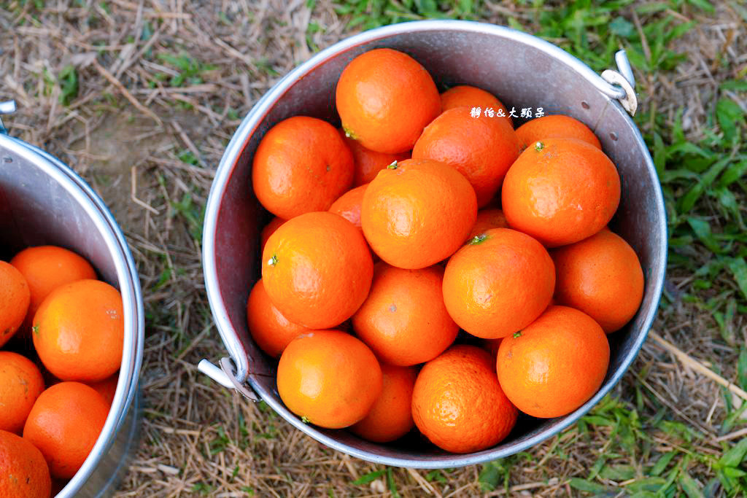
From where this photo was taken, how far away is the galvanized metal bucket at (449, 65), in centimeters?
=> 73.1 centimeters.
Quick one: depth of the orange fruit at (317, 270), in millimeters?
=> Roughly 597 millimeters from the viewpoint.
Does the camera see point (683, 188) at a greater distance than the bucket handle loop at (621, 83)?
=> yes
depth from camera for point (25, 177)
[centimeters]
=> Close to 70.0 centimeters.
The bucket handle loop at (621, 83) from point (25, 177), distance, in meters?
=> They're about 0.429 meters apart.
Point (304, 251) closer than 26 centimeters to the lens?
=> no
